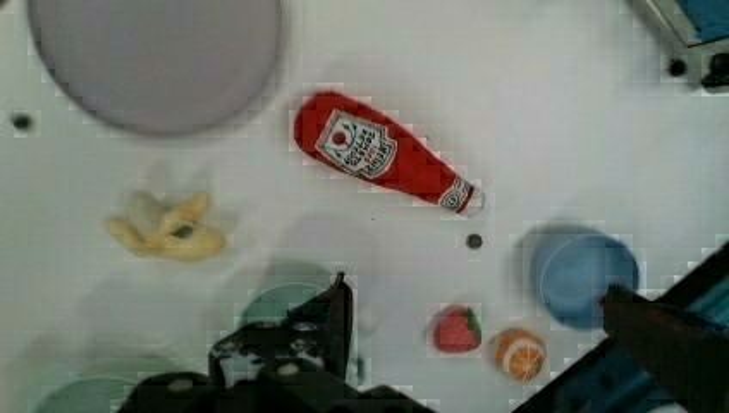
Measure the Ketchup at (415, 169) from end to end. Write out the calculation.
Actual span ≈ 21.5 cm
Edge pixels: (301, 112), (482, 203)
Span in pixels = √((482 - 301)² + (203 - 112)²) = 203 px
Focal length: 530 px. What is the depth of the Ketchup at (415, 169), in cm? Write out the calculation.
Distance from the camera = focal length × actual span / span in pixels = 530 × 21.5 / 203 = 56.1 cm
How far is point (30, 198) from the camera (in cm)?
53.9
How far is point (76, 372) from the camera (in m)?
0.56
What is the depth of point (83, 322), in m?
0.56
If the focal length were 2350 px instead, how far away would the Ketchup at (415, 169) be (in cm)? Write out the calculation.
Distance from the camera = focal length × actual span / span in pixels = 2350 × 21.5 / 203 = 248.9 cm
